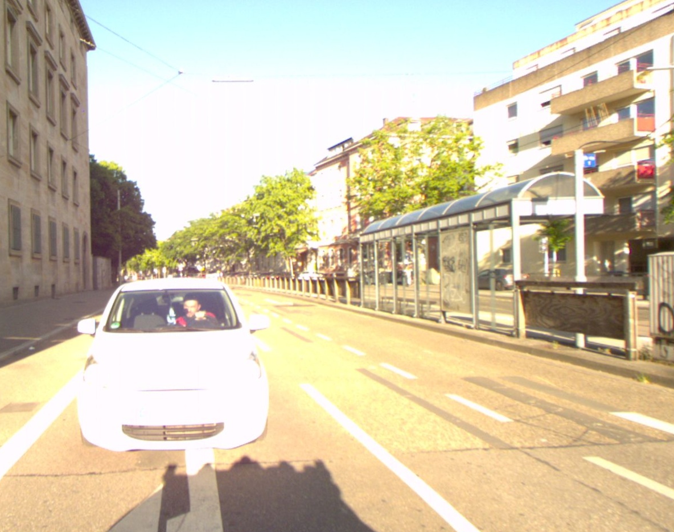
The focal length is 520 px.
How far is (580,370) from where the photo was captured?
862cm

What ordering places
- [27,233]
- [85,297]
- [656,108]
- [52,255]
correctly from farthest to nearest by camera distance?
[656,108]
[85,297]
[52,255]
[27,233]

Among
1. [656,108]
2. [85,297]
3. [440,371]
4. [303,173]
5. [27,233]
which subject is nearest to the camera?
[440,371]

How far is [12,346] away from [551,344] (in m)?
10.8

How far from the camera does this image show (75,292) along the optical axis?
31.2 meters

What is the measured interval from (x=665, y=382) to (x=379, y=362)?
3595 mm

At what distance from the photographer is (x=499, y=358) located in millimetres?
10020

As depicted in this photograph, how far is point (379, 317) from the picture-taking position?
16.2 meters

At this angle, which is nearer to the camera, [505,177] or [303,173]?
[505,177]

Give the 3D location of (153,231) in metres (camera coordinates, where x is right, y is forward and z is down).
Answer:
(-24.78, 66.21, -4.78)

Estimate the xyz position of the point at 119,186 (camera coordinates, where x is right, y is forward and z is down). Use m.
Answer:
(-24.65, 54.75, -9.17)

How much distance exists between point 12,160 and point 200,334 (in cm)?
1932

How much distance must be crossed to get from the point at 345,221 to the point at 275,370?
58394 millimetres

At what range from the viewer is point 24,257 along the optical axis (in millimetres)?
20719

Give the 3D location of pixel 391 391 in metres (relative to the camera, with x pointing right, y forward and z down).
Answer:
(0.60, 7.31, 1.66)

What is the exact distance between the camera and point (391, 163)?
144ft

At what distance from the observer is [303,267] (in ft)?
253

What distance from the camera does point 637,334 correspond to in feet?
27.4

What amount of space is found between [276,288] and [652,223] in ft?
71.5

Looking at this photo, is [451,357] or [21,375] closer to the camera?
[21,375]

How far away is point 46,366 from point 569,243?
38954 millimetres

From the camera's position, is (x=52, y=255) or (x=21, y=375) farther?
(x=52, y=255)

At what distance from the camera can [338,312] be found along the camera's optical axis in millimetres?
19422
